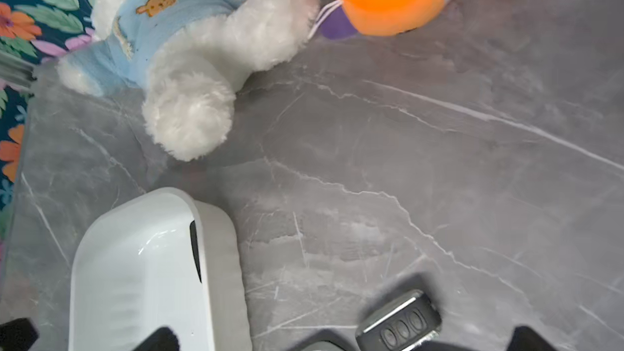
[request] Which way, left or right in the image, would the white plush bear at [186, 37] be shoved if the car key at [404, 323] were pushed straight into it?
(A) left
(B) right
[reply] A
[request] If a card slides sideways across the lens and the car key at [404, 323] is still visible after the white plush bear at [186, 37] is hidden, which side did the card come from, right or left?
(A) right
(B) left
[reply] B
